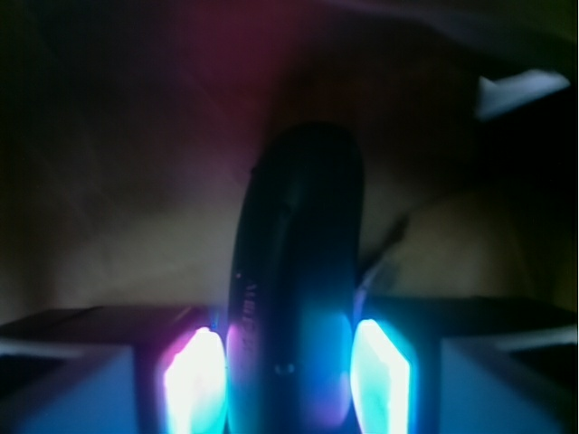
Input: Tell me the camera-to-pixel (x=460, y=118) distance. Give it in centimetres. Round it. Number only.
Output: 7
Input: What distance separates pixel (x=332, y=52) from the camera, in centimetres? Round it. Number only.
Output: 7
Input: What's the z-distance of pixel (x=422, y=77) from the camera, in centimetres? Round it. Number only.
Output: 7
